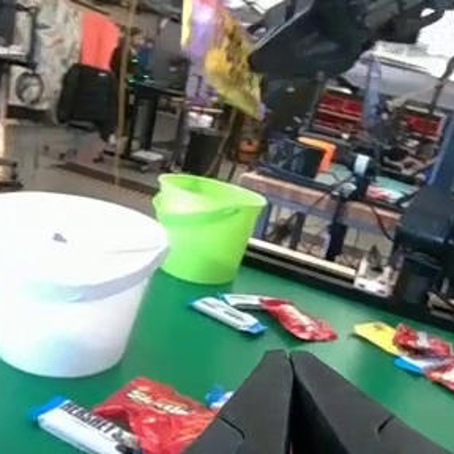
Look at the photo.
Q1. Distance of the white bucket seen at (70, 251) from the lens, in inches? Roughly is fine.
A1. Around 14 inches

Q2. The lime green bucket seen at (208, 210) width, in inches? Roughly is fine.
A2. Around 5 inches

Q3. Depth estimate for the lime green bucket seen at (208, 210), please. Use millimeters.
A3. Around 628 millimeters

